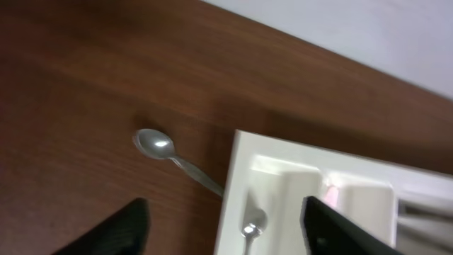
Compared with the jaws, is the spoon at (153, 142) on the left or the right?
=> left
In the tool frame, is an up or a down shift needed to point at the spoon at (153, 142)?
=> down
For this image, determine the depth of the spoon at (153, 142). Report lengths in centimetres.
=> 25.5 cm
